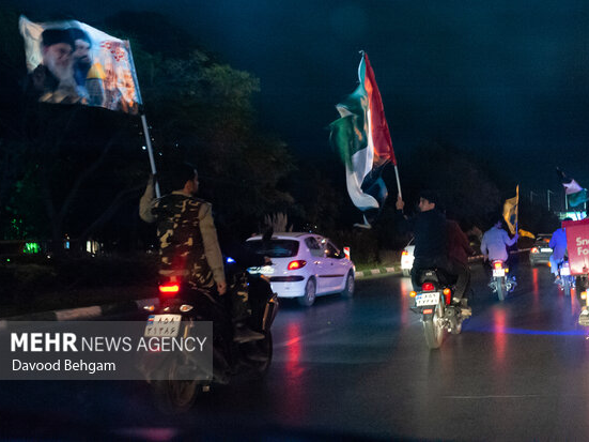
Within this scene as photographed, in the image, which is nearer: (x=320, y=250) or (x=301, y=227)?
(x=320, y=250)

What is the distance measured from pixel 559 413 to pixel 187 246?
10.3 feet

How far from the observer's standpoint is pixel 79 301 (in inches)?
693

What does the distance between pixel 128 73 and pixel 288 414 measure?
898 centimetres

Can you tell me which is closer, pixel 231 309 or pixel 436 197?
pixel 231 309

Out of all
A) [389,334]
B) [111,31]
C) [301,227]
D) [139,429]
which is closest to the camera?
[139,429]

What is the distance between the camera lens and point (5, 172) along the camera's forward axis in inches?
1187

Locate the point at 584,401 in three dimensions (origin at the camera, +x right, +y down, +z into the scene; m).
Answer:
(2.33, 1.45, 6.93)

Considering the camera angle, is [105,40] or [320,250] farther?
[320,250]

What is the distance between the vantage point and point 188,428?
20.7ft

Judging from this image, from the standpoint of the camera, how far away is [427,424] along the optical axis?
6.26m

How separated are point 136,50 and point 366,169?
13594 millimetres

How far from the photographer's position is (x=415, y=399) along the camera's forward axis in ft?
23.6

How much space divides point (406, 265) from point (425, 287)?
758 inches

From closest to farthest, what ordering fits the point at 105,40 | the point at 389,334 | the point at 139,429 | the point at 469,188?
1. the point at 139,429
2. the point at 389,334
3. the point at 105,40
4. the point at 469,188

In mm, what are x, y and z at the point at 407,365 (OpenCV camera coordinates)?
(1194, 1521, 9125)

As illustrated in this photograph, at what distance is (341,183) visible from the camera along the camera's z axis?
63.1 metres

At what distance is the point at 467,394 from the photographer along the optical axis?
7390mm

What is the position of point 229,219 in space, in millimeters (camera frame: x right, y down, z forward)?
(-567, -9, 7560)

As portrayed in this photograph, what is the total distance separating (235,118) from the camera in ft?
98.1

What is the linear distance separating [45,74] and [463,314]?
9.87 metres

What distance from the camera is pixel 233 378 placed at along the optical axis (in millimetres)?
8455

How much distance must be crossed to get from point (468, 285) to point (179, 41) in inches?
855
